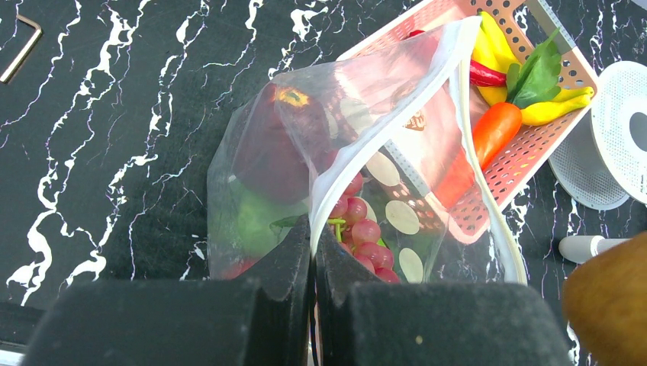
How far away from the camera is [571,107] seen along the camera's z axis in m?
0.377

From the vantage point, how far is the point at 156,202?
0.992ft

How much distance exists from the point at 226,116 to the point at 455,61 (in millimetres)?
260

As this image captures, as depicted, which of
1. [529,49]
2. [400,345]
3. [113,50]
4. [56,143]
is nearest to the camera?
[400,345]

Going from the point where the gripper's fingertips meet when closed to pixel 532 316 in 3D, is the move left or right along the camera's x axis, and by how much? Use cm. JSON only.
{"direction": "right", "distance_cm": 2.3}

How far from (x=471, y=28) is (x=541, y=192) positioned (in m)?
0.418

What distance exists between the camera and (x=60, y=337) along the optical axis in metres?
0.030

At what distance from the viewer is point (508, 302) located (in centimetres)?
3.2

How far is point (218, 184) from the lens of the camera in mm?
297

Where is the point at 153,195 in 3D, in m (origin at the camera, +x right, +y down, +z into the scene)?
(-0.151, 0.009, 0.303)

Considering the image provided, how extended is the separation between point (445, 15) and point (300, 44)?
0.700ft

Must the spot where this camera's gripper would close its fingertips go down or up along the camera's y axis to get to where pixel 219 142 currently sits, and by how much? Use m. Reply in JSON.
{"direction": "up", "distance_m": 0.061}

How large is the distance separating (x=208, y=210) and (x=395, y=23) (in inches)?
9.90

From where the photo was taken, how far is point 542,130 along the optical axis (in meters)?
0.399

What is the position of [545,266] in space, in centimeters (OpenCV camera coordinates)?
(30.2, 10.6, 43.2)

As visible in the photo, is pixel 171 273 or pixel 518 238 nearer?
pixel 171 273

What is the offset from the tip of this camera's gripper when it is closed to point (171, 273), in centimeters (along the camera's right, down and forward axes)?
(-13.0, 6.1, 14.8)

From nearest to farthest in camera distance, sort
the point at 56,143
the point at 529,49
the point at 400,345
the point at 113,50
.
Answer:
the point at 400,345
the point at 56,143
the point at 113,50
the point at 529,49

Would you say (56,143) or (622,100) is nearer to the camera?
(56,143)

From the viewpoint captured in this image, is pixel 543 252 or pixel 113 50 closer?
pixel 113 50

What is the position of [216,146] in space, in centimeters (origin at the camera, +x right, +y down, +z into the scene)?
(-10.0, -3.9, 32.6)

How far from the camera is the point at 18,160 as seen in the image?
27.5 cm

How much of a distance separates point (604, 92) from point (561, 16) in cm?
18.5

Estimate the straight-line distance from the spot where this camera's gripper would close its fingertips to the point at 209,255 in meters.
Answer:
0.192

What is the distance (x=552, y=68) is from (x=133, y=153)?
1.549 feet

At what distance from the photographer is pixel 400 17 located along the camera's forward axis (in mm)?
316

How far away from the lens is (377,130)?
109 millimetres
